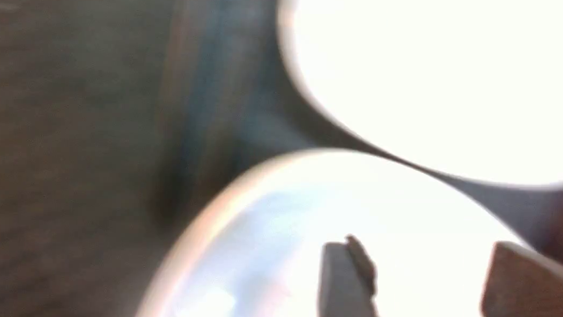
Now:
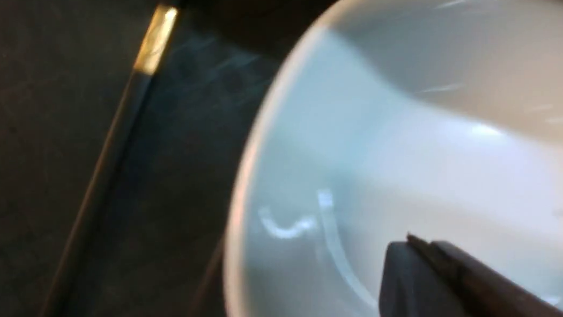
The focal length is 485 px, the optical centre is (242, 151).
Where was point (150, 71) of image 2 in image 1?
out of view
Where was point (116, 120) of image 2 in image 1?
out of view
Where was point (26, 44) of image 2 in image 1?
out of view
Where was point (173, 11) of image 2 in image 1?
out of view
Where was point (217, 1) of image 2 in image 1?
out of view
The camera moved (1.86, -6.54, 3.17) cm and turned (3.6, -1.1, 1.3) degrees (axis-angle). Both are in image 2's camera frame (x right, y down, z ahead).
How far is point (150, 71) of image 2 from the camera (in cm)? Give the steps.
Same point in image 1: out of view, so can't triangulate
Estimated depth ≈ 15.1 cm
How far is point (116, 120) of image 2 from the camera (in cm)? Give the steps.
Same point in image 1: out of view, so can't triangulate
Estimated depth ≈ 15.2 cm
